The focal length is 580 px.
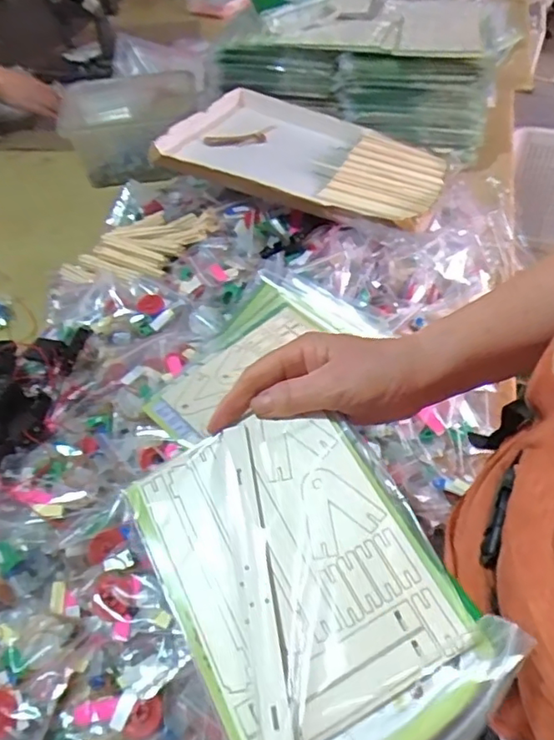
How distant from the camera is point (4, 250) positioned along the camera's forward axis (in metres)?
1.148

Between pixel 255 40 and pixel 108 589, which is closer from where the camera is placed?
pixel 108 589

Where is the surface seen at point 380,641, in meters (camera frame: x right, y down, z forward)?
(0.054, 0.142, 0.305)

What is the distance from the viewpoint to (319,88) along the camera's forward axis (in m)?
1.045

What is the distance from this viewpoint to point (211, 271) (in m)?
0.777

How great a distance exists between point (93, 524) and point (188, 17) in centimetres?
215.1

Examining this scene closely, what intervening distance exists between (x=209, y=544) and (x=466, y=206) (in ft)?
2.375

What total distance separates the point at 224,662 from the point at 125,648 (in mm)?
180

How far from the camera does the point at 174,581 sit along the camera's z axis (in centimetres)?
34.9

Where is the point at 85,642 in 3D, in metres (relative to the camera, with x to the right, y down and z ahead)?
(-0.155, 0.221, 0.473)

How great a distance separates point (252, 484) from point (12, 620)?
0.983 feet

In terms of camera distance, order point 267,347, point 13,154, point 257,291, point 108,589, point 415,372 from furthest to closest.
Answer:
1. point 13,154
2. point 257,291
3. point 267,347
4. point 108,589
5. point 415,372

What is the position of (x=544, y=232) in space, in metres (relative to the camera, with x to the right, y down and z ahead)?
(0.706, -0.362, 1.543)

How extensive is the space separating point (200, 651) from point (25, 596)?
0.246 m

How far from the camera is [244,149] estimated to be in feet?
3.209

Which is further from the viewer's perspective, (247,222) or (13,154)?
(13,154)

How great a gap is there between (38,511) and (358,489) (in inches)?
12.89

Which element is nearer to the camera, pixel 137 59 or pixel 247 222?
pixel 247 222

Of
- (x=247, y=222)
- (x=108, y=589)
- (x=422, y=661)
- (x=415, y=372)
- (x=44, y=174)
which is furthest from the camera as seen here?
(x=44, y=174)

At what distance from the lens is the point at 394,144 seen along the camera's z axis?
1.003 meters

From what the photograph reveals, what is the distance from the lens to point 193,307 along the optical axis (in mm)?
736

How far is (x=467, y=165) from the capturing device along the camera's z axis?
1.025 meters

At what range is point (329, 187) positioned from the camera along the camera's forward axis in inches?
33.30
